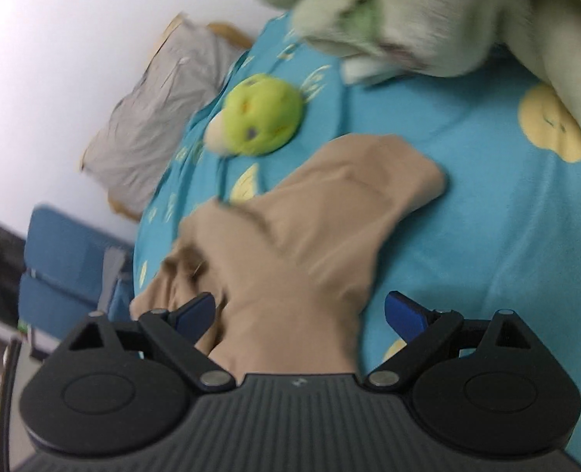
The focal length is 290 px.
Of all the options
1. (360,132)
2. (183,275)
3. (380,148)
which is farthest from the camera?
(183,275)

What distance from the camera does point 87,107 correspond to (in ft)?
2.851

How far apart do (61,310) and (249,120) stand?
60.15 inches

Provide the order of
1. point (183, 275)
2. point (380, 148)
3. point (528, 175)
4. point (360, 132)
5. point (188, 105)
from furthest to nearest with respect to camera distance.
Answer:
point (188, 105), point (183, 275), point (360, 132), point (380, 148), point (528, 175)

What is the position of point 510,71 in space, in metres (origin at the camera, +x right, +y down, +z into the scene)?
(0.174, -0.130, 0.150)

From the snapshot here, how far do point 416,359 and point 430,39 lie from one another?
0.447ft

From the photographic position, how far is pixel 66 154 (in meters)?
0.924

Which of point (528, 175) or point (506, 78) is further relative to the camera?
point (506, 78)

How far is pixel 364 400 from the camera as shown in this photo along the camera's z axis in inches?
1.98

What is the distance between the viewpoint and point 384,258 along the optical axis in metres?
0.202

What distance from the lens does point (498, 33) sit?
10.7 centimetres

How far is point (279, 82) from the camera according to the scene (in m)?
0.369

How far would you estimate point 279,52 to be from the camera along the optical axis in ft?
1.928

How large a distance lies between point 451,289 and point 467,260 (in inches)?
0.82

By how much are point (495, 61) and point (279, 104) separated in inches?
10.86

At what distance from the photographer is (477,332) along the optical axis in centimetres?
7.9

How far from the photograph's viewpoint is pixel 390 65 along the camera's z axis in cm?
22.1

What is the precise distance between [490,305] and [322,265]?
0.127m

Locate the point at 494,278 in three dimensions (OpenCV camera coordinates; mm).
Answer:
(119, 26, 137)

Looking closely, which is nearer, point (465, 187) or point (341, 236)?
point (465, 187)

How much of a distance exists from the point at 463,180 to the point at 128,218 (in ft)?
3.881

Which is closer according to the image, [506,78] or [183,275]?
[506,78]

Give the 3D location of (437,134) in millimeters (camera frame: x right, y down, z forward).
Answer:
(120, -83, 205)
